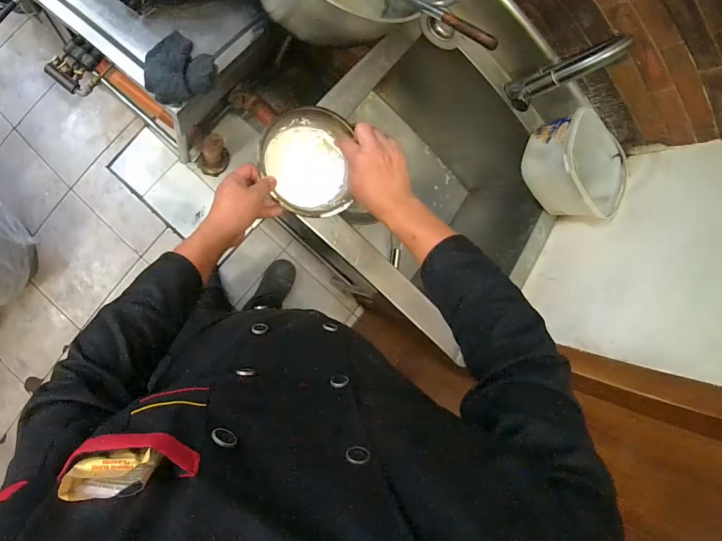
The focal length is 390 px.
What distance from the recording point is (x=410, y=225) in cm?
49.0

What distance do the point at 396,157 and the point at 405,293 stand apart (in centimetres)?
31.4

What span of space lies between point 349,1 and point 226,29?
0.27 metres

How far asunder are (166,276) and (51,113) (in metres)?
1.34

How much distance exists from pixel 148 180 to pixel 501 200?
1241 millimetres

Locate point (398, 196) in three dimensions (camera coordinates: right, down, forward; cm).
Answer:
(5.1, -9.6, 50.4)

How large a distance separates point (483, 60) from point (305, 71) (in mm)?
820

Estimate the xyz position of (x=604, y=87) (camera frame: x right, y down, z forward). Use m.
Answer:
(0.611, -0.404, 0.717)

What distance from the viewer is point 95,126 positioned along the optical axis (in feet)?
3.80

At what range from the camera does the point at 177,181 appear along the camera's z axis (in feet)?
4.34

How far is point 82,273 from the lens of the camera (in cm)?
118.5

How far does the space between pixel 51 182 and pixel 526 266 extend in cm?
162.0

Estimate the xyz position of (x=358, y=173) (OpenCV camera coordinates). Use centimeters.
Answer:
(-0.1, -12.9, 51.2)

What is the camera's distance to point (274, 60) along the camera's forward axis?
1.20m

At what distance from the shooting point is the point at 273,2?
1.952ft

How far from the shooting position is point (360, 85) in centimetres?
68.7

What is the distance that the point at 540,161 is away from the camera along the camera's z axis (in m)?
0.78

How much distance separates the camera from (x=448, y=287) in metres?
0.44
